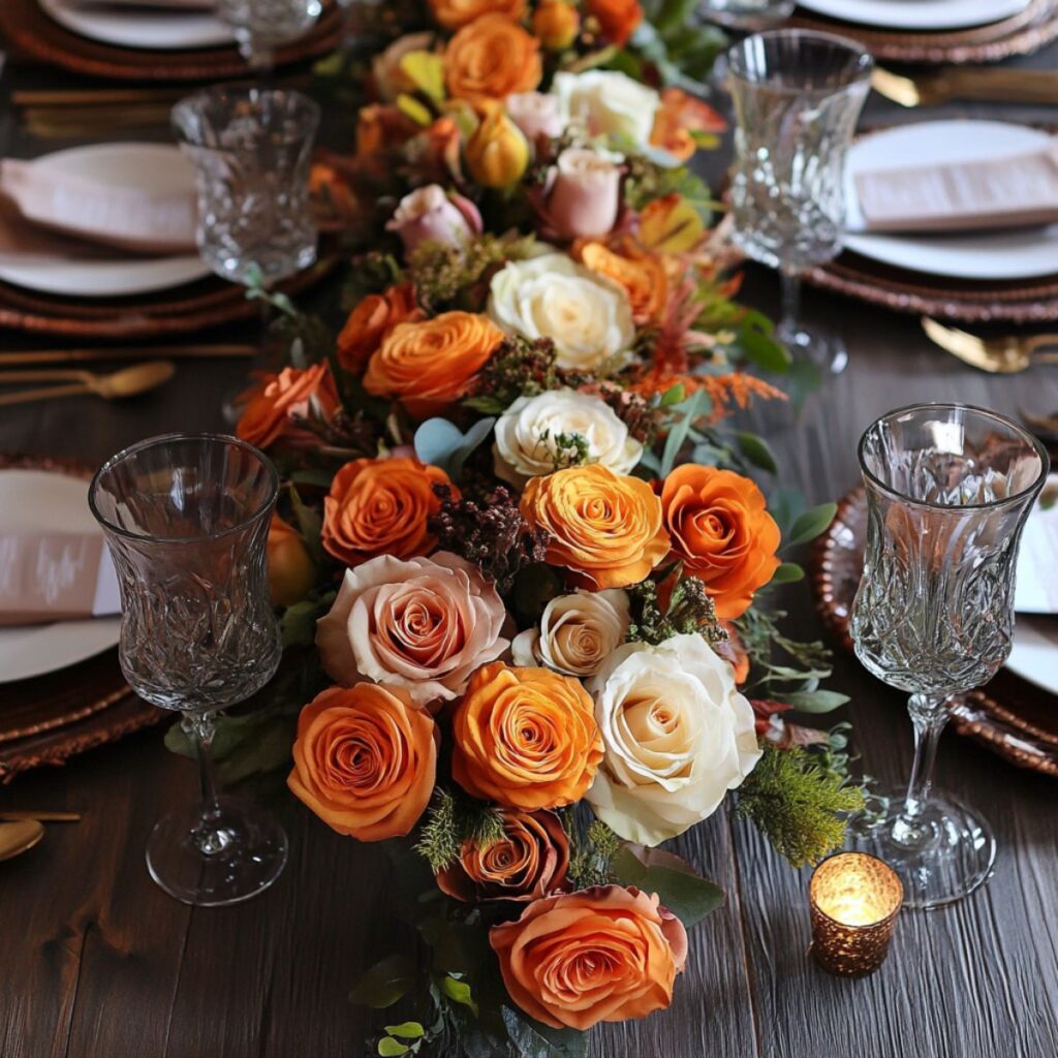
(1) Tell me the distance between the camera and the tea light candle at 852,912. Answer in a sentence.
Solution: That's 83.3 cm.
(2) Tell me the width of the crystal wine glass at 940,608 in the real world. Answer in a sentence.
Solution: I'd say 6.2 cm.
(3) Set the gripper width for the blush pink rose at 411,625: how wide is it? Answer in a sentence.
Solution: I'd put it at 7.1 cm.
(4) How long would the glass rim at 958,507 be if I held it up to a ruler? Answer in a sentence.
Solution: My estimate is 7.4 cm.
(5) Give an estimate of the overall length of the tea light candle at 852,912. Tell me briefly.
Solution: around 4.8 cm
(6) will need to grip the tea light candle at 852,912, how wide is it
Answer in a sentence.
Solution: It measures about 3.4 cm.
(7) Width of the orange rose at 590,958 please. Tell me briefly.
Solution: About 6.7 cm across.
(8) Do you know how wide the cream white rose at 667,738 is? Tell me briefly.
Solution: Something like 7.8 cm.
